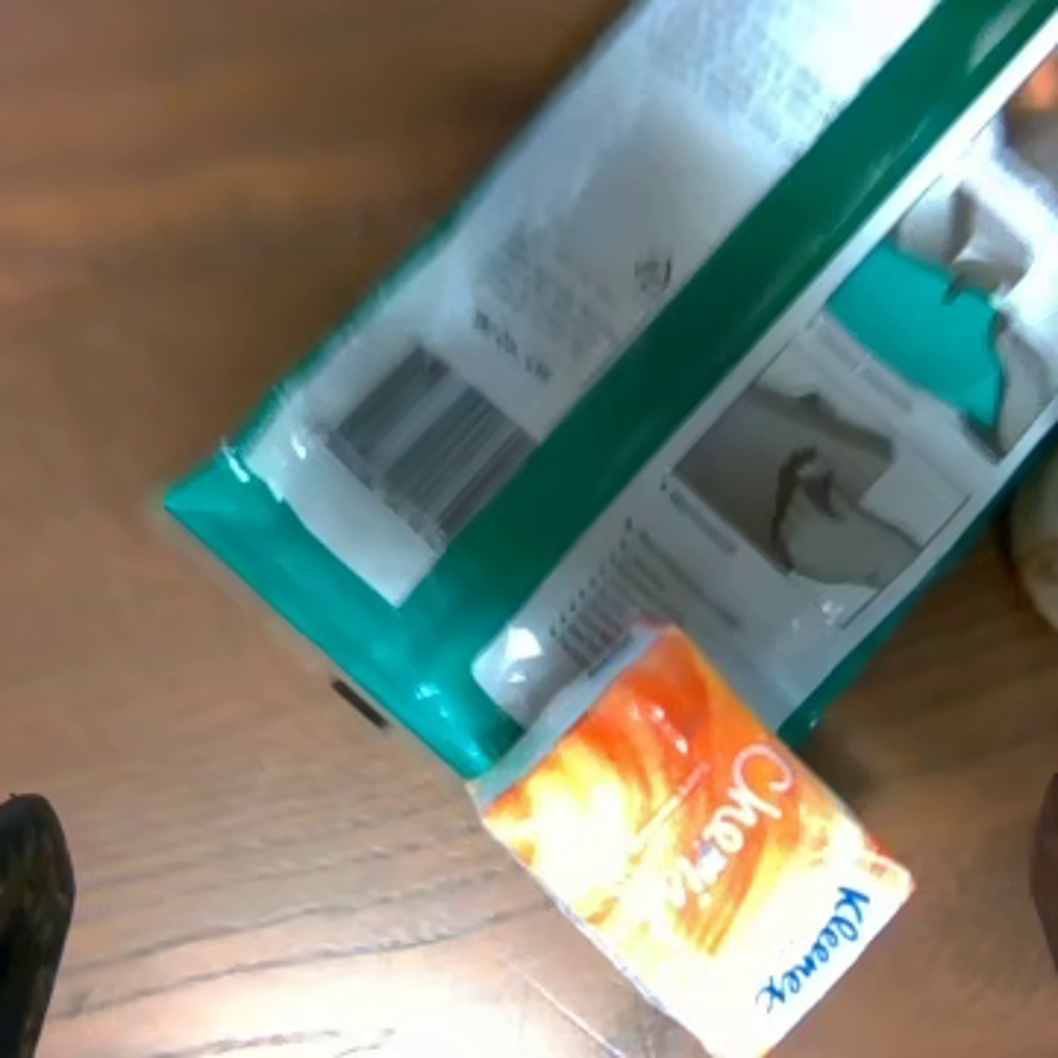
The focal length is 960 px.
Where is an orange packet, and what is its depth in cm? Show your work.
Position in the image: (695, 847)
Endpoints: (556, 701), (828, 989)
Apparent size = sqrt((828 - 556)^2 + (989 - 701)^2) = 396 px
True size ≈ 7.4 cm
Depth = focal length * true size / apparent size = 960 * 7.4 / 396 = 17.9 cm
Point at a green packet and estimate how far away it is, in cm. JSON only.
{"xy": [695, 392], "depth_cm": 20.2}
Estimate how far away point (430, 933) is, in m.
0.21
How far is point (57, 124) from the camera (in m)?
0.23
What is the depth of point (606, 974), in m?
0.21
